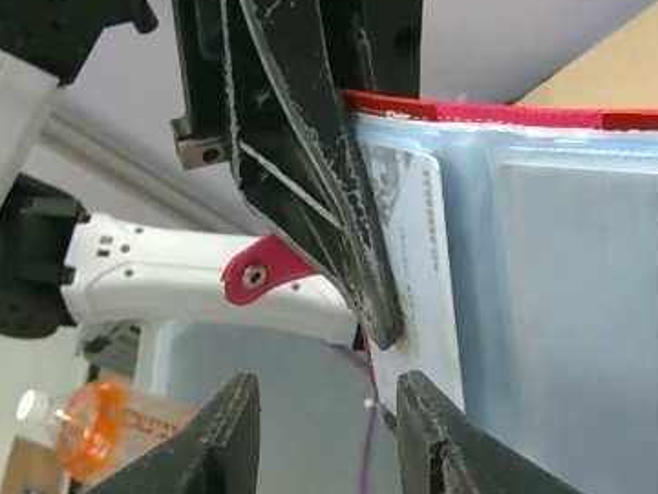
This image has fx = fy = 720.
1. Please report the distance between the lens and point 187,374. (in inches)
Around 35.6 inches
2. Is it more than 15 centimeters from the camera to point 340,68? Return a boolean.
True
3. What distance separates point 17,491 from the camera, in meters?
Around 2.635 meters
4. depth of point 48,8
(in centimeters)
Around 28.9 centimeters
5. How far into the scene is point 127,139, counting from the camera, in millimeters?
Around 766 millimeters
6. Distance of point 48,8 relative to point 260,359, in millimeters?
Around 559 millimeters
